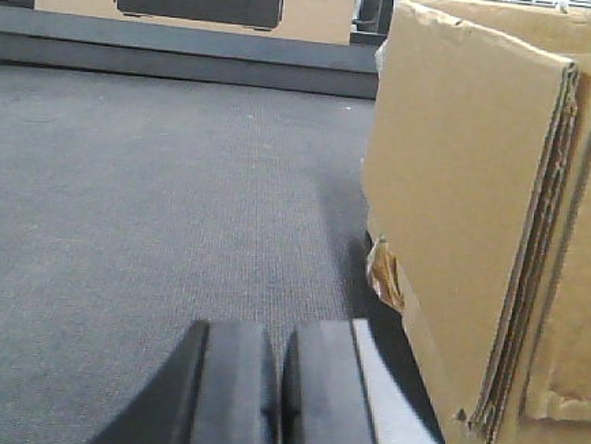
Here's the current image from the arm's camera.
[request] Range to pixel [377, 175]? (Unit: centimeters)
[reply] 49.8 cm
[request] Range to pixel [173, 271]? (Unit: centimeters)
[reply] 46.3 cm
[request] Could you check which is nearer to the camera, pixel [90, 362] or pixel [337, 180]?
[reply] pixel [90, 362]
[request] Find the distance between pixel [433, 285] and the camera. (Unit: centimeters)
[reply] 35.3 cm
